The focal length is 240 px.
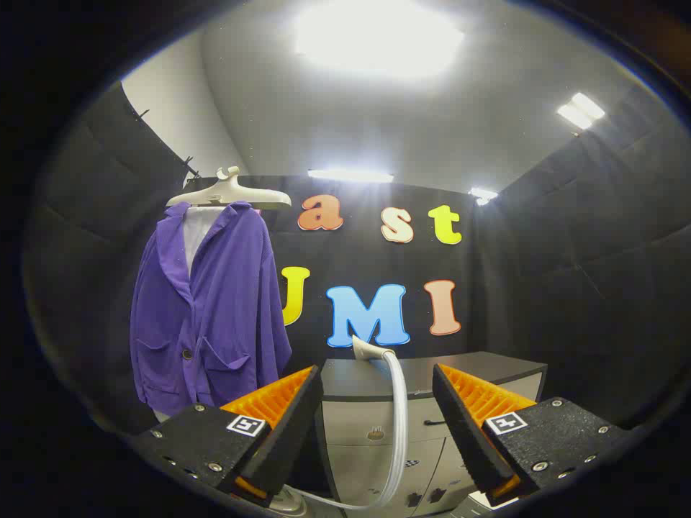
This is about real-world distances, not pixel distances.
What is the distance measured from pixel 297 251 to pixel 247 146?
244.4 centimetres

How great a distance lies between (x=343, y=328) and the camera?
37.90 inches

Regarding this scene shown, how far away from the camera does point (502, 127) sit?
1798 millimetres

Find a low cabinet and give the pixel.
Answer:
[412, 418]

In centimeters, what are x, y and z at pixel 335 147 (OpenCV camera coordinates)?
(-16.1, -157.7, 261.3)

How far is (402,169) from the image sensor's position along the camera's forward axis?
9.515 ft

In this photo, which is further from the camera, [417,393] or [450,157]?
[450,157]

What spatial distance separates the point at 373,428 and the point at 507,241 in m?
1.043

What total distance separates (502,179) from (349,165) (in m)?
2.217

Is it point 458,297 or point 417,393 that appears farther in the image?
point 458,297

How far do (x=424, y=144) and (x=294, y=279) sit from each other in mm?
2415

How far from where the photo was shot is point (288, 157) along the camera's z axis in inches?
111.37

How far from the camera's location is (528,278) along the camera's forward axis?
2.462 ft

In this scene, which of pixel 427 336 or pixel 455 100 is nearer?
pixel 427 336

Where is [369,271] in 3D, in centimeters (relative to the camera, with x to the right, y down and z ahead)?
(11.0, 6.7, 108.5)

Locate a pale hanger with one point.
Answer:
[229, 192]

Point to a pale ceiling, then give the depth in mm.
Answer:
(355, 114), 2064 mm

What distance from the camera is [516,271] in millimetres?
833

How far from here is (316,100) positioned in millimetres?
1876

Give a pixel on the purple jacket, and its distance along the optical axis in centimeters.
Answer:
[207,316], 37.9 centimeters

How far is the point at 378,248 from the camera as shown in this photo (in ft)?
3.739
